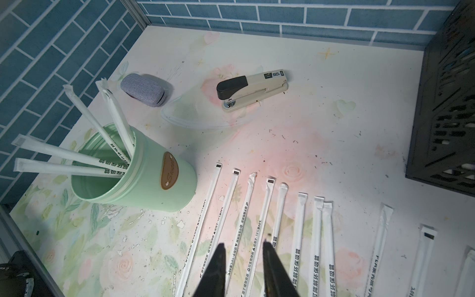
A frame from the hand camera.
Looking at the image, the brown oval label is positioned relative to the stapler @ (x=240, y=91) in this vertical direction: down.
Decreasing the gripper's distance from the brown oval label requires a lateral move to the left.
